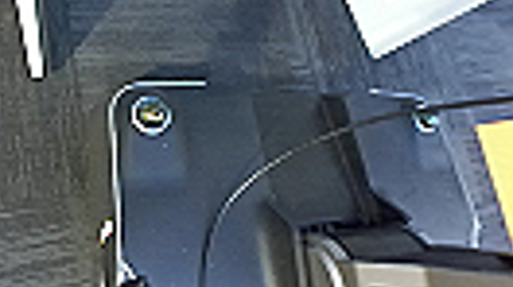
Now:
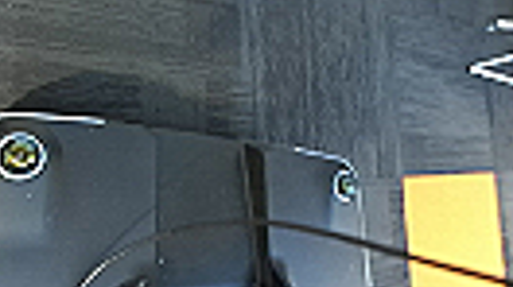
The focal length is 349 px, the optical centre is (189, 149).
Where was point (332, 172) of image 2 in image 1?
[409, 109]
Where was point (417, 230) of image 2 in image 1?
[504, 177]
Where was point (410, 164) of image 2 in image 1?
[480, 112]
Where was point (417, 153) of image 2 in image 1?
[486, 99]
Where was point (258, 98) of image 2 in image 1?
[316, 68]
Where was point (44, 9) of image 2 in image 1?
[121, 19]
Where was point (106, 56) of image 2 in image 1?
[177, 49]
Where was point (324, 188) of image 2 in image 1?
[405, 123]
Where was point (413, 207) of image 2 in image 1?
[494, 154]
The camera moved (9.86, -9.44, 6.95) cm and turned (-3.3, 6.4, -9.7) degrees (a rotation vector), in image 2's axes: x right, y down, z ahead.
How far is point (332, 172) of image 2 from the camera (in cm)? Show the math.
In image 1: (409, 109)
Lens distortion: small
Corrected for the turn = (409, 109) rotated by (3.3, -6.4, 9.7) degrees = (364, 124)
Shift in y = 124 - 172 = -48 px
Pixels from centre = 124 - 149 = -25 px
Depth = (focal length * move down - pixels from centre * move ahead) / shift = (349 * (-9.44) - (-25) * 6.95) / (-48) = (-3294.56 - (-173.75)) / (-48) = -3120.81 / (-48) = 65.0 cm
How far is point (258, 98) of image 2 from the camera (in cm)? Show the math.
In image 1: (316, 68)
Lens distortion: small
Corrected for the turn = (316, 68) rotated by (3.3, -6.4, 9.7) degrees = (288, 69)
Shift in x = 288 - 258 = 30 px
Pixels from centre = 288 - 189 = 99 px
Depth = (focal length * move right - pixels from centre * move ahead) / shift = (349 * 9.86 - 99 * 6.95) / 30 = (3441.14 - 688.05) / 30 = 2753.09 / 30 = 91.8 cm
